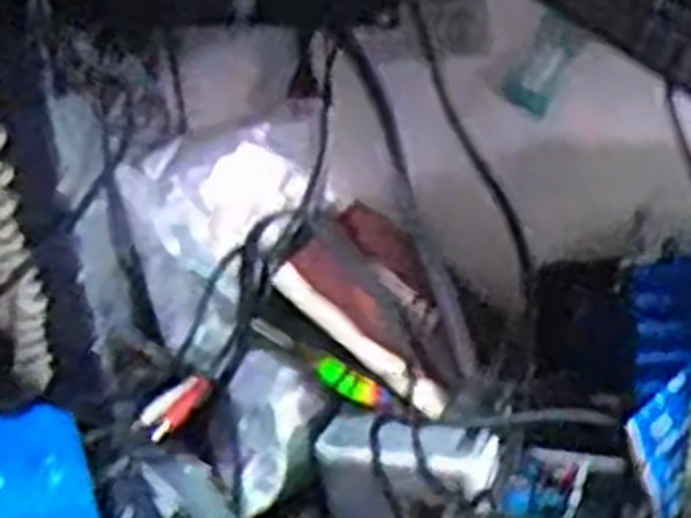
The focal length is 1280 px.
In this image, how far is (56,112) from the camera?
809 millimetres

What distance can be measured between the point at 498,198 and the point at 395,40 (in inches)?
4.78

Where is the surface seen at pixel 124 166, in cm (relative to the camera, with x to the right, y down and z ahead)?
(-13.9, -5.9, 85.8)

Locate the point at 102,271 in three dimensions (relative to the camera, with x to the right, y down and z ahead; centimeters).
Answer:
(-15.3, 0.9, 85.9)

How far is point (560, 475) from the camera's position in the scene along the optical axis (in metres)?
0.765

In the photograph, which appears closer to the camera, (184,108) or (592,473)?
(592,473)

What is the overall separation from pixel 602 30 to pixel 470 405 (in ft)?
0.848

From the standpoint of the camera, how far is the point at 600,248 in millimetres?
839

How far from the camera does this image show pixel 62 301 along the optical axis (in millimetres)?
846

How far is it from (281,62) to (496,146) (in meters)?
0.196

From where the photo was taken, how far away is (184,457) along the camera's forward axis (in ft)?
2.692

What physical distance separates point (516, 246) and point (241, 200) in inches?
7.52

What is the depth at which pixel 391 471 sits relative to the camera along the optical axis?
741mm

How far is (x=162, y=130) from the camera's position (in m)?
0.930

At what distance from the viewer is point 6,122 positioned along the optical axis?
2.612 feet

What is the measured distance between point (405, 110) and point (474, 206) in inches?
3.02

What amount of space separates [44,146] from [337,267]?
189 millimetres

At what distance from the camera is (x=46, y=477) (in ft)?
2.200

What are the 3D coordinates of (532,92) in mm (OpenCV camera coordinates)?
(124, -109, 840)
